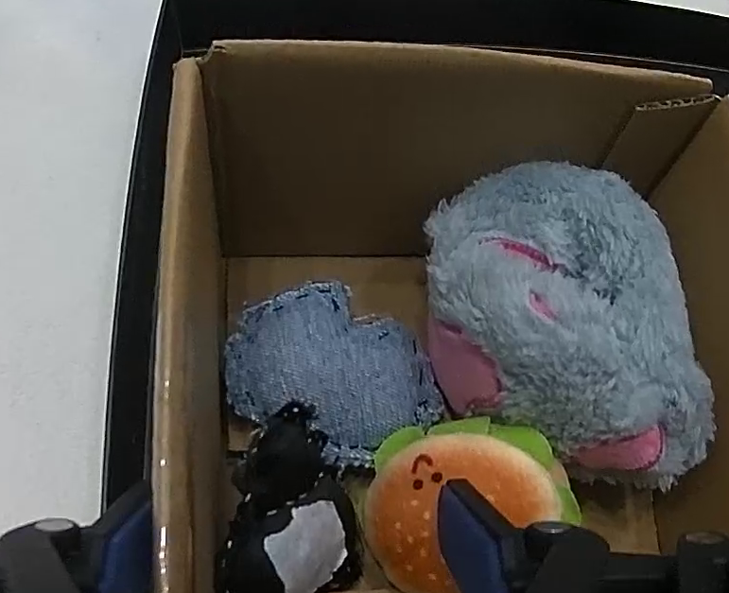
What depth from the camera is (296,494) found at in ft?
0.566

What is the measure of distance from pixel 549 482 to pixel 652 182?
0.105m

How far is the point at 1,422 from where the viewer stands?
218 millimetres

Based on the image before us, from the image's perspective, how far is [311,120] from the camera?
0.187 metres

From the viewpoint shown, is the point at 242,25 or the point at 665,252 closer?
the point at 665,252

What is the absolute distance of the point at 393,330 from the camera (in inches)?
8.65

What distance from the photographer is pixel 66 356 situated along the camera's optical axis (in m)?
0.233

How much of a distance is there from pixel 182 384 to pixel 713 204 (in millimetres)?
157

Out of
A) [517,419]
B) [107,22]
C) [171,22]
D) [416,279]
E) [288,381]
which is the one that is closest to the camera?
[517,419]

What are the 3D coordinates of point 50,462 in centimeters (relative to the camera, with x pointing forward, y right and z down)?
(21.3, -10.4, 5.5)

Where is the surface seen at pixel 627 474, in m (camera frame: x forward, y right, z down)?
(0.182, 0.074, 0.048)

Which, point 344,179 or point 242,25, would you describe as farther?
point 242,25

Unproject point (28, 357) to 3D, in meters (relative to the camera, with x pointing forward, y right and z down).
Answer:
(0.231, -0.119, 0.021)

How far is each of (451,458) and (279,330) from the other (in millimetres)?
65

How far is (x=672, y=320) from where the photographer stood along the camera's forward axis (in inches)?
6.84

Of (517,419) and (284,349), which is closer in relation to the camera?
(517,419)

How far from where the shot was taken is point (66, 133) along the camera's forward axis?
0.926ft

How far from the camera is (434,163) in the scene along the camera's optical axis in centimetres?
20.6

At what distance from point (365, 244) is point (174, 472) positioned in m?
0.135

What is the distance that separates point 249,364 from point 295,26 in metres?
0.169

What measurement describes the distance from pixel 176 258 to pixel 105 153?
17.0cm

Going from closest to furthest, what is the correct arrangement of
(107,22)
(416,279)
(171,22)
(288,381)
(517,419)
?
1. (517,419)
2. (288,381)
3. (416,279)
4. (171,22)
5. (107,22)

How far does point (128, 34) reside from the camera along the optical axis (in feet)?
1.033
